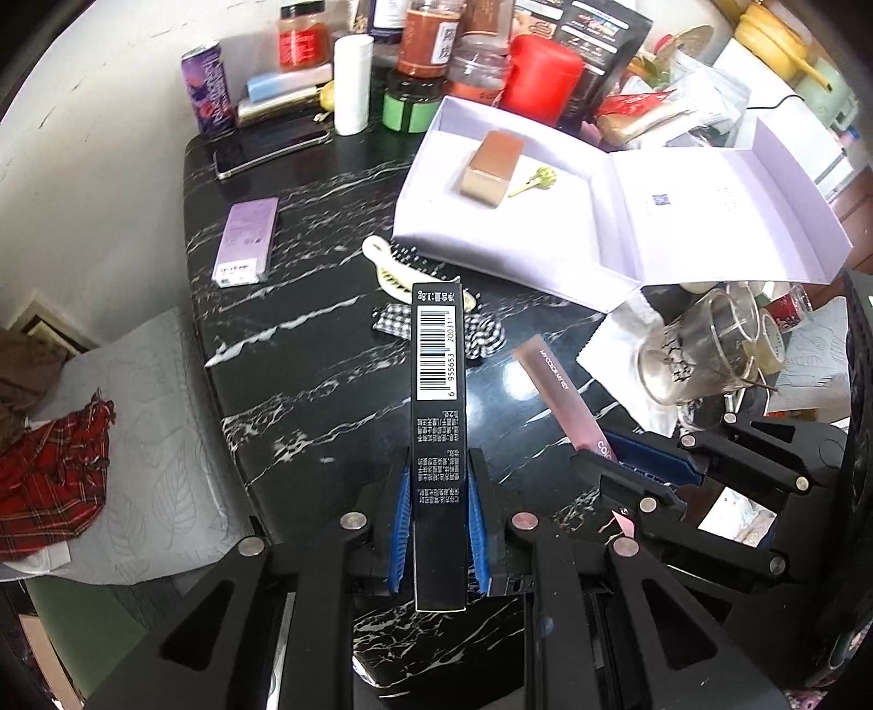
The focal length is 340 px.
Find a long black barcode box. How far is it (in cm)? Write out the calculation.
Location: (437, 469)
Edges: (411, 447), (466, 446)
Size in the image = √((466 − 411)² + (447 − 446)²) = 55 px
Physical size ≈ 1.8 cm
Depth = focal length × physical size / size in the image = 340 × 1.8 / 55 = 11.1 cm
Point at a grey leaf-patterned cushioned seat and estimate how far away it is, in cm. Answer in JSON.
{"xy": [174, 514], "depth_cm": 39.2}
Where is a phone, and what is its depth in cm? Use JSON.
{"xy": [250, 146], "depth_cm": 29.8}
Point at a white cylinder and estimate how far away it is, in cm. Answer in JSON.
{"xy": [353, 99], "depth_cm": 28.2}
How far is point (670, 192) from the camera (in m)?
0.26
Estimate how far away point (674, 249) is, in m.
0.24
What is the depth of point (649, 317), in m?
0.31
